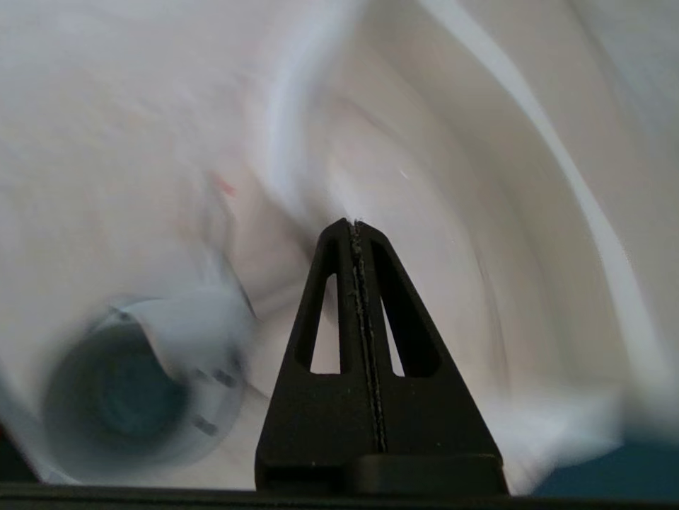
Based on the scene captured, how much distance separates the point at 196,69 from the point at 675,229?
20.37 inches

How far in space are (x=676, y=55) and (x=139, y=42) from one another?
0.573m

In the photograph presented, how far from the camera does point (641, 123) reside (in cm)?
51.8

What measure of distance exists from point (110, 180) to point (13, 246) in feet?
0.286

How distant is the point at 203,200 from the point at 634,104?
0.477 meters

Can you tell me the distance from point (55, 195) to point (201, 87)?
0.503 feet

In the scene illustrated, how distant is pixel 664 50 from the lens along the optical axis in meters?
0.529

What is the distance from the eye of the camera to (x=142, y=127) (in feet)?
1.211

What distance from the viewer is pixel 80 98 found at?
1.168 feet

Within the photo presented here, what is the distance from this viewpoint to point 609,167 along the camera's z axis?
500 millimetres

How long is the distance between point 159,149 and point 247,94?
0.095m

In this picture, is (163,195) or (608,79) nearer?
(163,195)

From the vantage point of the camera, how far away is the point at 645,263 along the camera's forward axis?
0.485 metres

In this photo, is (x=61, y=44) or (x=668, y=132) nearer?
(x=61, y=44)

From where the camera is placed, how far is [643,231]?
495 millimetres

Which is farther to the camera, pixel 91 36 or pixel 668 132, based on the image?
pixel 668 132

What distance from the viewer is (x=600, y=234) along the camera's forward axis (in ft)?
1.565

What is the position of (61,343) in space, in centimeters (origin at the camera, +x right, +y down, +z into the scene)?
(-21.4, 6.8, 33.0)

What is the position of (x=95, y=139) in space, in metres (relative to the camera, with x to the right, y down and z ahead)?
(-0.200, -0.094, 0.353)

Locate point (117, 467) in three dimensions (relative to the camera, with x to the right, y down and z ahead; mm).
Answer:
(-155, 147, 302)

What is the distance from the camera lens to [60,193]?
13.36 inches
